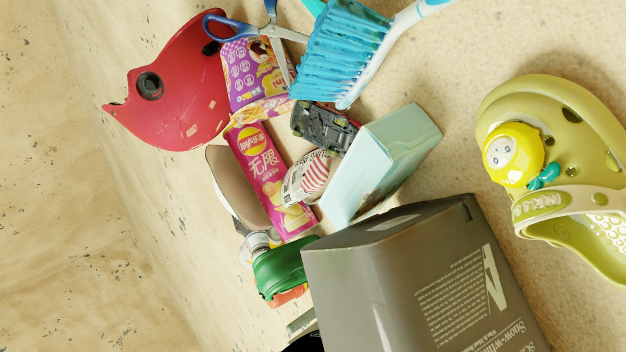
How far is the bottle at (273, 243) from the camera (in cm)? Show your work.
Edges: (239, 262), (276, 231)
Real span parallel to the image plane ~ 9.9 cm
Span in the image = sqrt((276 - 239)**2 + (262 - 231)**2) = 48 px
Focal length ~ 450 px
Distance = focal length * real span / span in the image = 450 * 9.9 / 48 = 92.8 cm
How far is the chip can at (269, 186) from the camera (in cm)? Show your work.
Edges: (233, 126), (296, 235)
Real span parallel to the image plane ~ 21.0 cm
Span in the image = sqrt((296 - 233)**2 + (235 - 126)**2) = 126 px
Distance = focal length * real span / span in the image = 450 * 21.0 / 126 = 75.0 cm
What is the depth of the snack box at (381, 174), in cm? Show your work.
Edges: (422, 109), (327, 218)
Real span parallel to the image plane ~ 16.3 cm
Span in the image = sqrt((422 - 327)**2 + (218 - 109)**2) = 145 px
Distance = focal length * real span / span in the image = 450 * 16.3 / 145 = 50.6 cm
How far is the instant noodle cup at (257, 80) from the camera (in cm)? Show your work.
Edges: (241, 38), (265, 120)
Real span parallel to the image plane ~ 11.5 cm
Span in the image = sqrt((265 - 241)**2 + (120 - 38)**2) = 85 px
Distance = focal length * real span / span in the image = 450 * 11.5 / 85 = 60.9 cm
